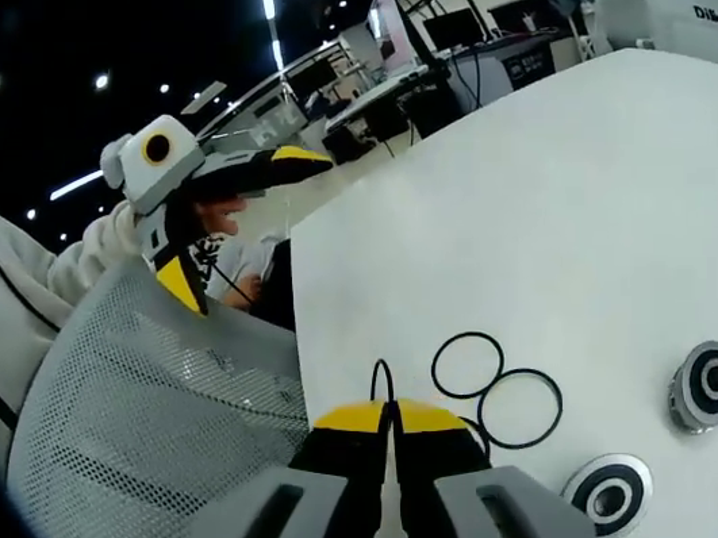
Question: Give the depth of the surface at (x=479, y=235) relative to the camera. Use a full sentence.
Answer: The distance between the lens and the surface at (x=479, y=235) is 223 millimetres.

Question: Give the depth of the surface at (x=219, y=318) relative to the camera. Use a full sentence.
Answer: The distance between the lens and the surface at (x=219, y=318) is 232 millimetres.

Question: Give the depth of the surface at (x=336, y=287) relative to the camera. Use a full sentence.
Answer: The distance between the lens and the surface at (x=336, y=287) is 288 millimetres.

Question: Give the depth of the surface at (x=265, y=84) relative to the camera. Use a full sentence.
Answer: The distance between the lens and the surface at (x=265, y=84) is 4549 millimetres.

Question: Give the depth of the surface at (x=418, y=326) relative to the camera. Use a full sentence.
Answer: The distance between the lens and the surface at (x=418, y=326) is 193 millimetres.

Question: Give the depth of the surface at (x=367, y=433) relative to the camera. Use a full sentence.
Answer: The distance between the lens and the surface at (x=367, y=433) is 77 millimetres.

